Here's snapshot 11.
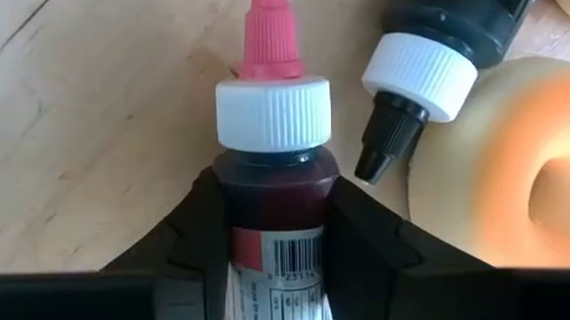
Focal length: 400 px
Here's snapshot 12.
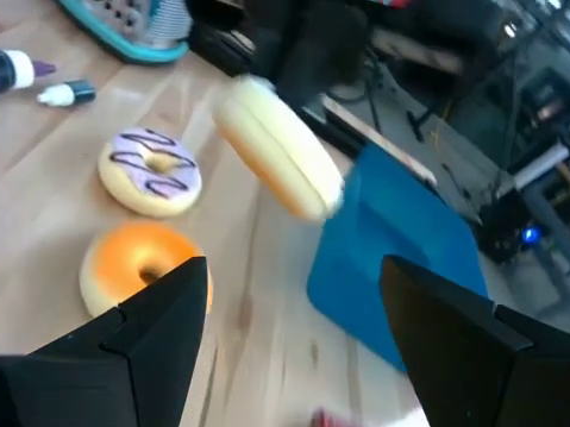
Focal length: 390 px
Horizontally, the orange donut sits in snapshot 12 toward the left.
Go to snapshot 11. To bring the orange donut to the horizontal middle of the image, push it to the left.
